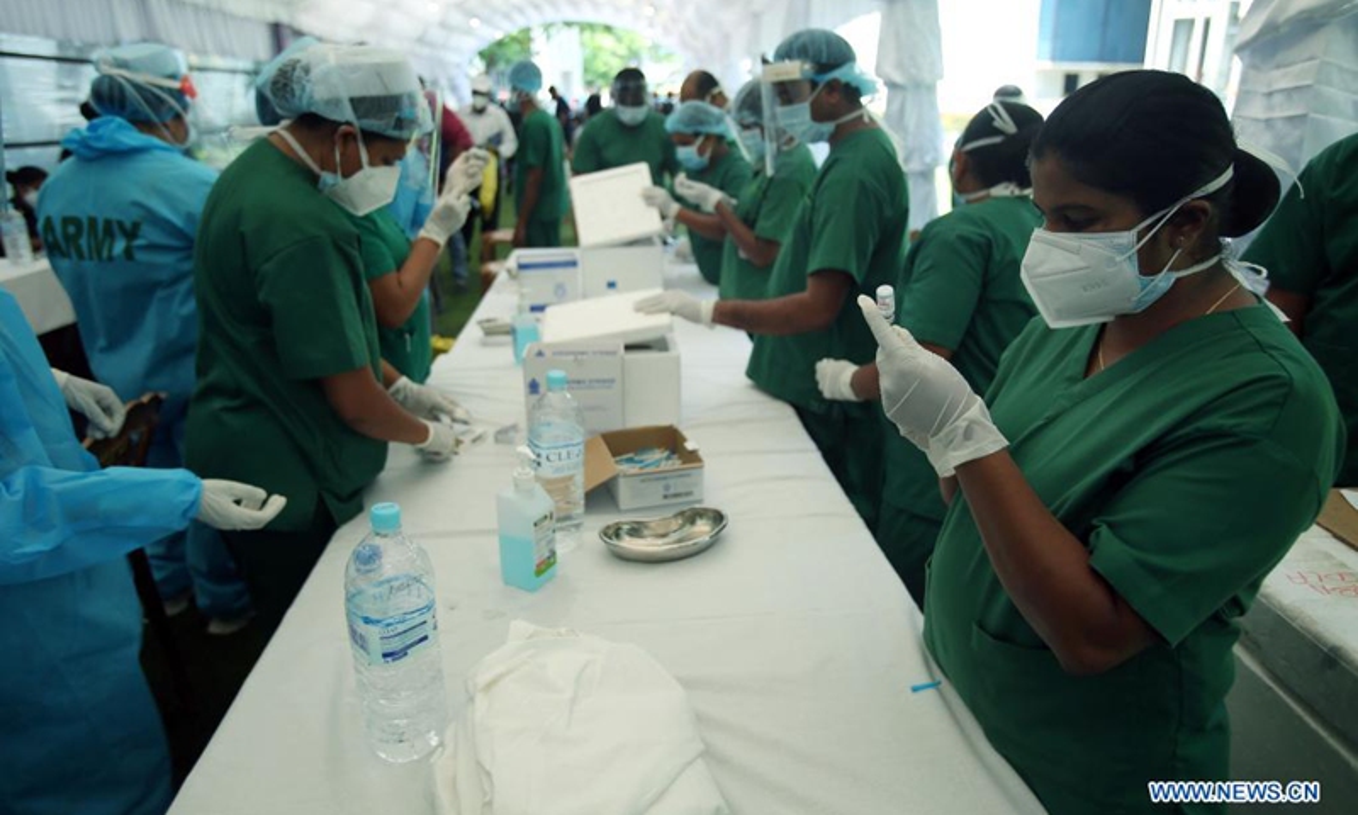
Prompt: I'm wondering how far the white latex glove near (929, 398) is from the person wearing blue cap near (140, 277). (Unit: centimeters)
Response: That's roughly 189.4 cm.

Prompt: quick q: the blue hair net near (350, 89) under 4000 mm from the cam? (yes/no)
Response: Yes

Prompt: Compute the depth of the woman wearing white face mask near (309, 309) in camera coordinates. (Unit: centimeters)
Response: 150.3 cm or so.

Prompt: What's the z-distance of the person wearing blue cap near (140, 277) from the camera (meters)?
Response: Roughly 2.208 m.

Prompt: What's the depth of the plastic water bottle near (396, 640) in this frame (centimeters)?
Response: It's about 109.4 cm away.

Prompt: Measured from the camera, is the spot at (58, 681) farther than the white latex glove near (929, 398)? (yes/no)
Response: Yes

